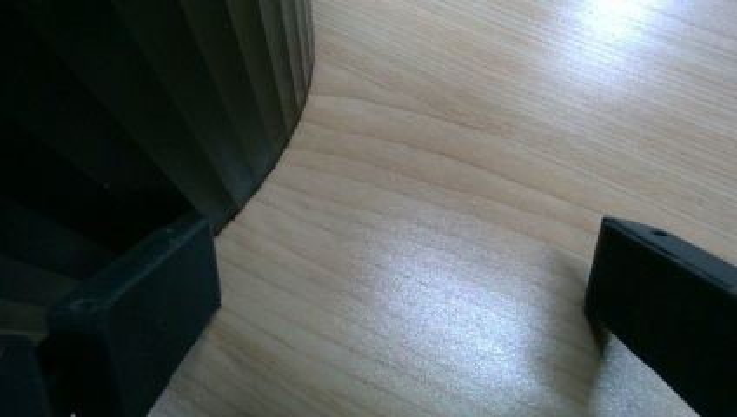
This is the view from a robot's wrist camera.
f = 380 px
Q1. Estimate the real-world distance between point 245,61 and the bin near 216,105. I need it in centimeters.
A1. 1.1 centimeters

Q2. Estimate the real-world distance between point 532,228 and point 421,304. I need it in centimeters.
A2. 4.0 centimeters

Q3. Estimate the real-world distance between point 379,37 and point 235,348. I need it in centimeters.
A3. 11.6 centimeters

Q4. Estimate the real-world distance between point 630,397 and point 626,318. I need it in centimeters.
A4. 2.9 centimeters

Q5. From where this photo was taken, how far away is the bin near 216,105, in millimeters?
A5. 72 millimeters

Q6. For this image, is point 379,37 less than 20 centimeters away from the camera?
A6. yes

